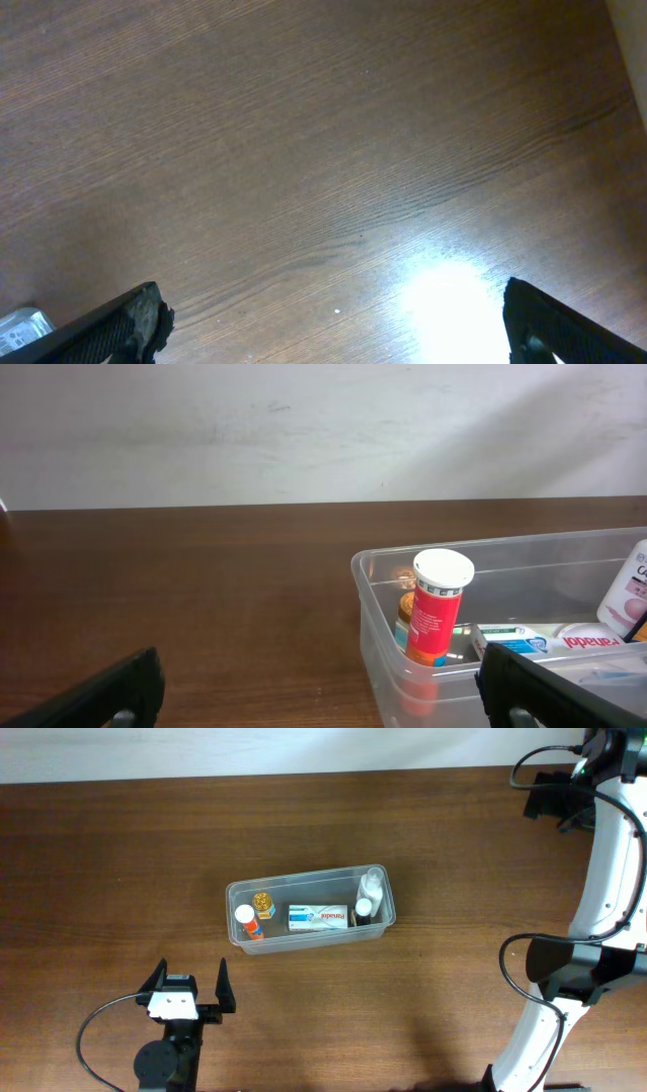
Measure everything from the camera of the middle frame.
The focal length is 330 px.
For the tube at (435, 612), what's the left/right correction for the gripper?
right by 0.067 meters
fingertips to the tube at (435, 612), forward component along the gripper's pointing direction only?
0.087 meters
